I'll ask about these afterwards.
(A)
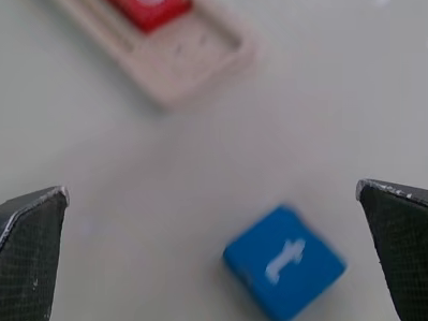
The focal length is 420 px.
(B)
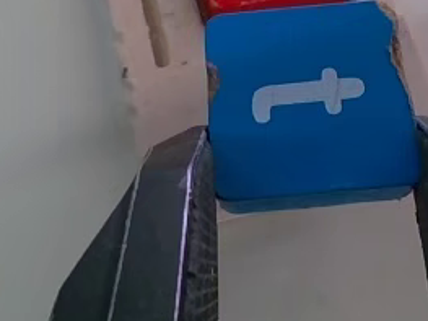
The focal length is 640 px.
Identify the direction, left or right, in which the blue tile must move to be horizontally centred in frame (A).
left
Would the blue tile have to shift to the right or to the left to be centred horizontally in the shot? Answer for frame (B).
left
